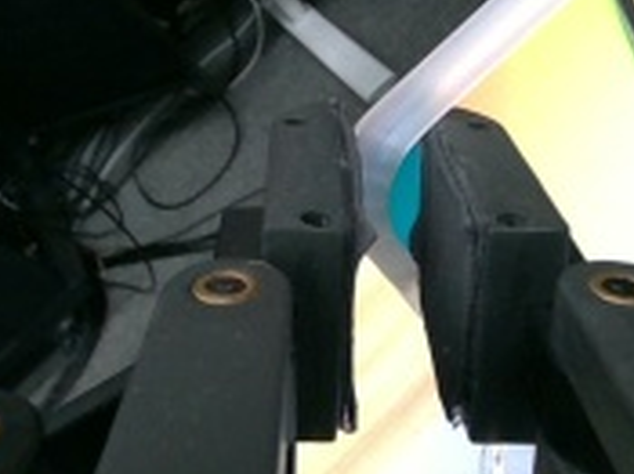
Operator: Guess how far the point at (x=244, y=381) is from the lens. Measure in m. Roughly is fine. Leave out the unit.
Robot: 0.06
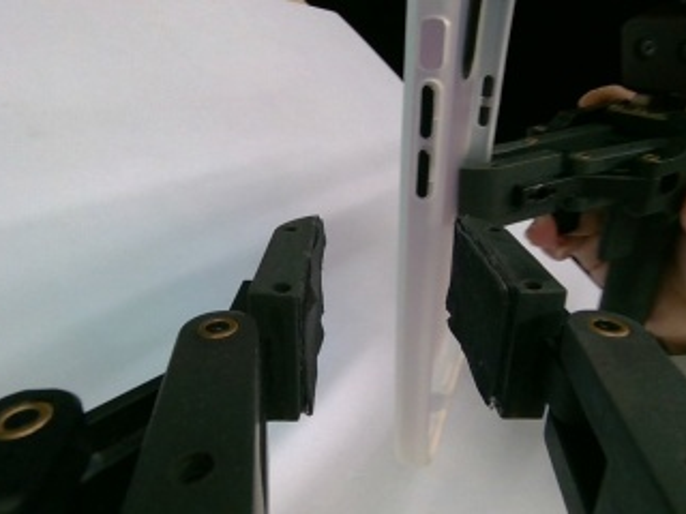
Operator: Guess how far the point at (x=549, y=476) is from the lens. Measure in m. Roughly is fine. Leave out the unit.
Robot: 0.29
